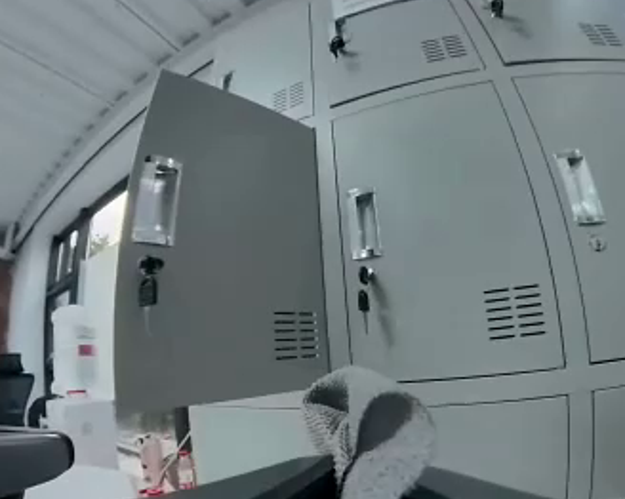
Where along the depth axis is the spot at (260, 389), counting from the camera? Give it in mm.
299 mm

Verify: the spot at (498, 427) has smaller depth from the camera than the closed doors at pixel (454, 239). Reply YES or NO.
YES

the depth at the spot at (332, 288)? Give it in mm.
393 mm

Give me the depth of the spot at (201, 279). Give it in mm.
308 mm

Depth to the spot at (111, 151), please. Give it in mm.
2081 mm

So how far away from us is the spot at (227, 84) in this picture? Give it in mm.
679 mm

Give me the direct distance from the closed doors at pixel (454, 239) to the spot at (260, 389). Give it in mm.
297 mm

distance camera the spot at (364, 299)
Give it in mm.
333 mm

